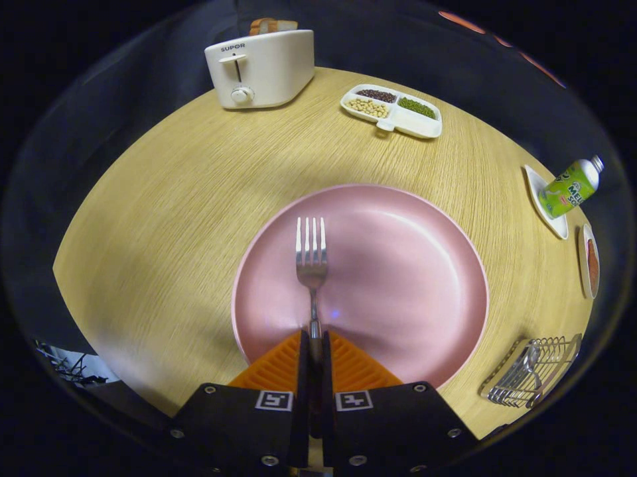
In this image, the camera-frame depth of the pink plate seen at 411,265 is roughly 17.1 centimetres.
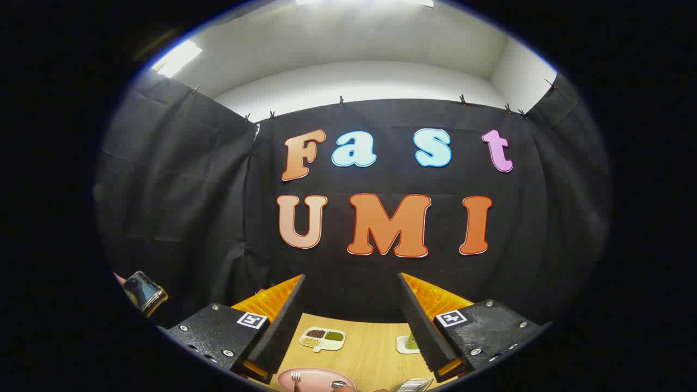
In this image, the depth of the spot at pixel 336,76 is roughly 103.0 centimetres.
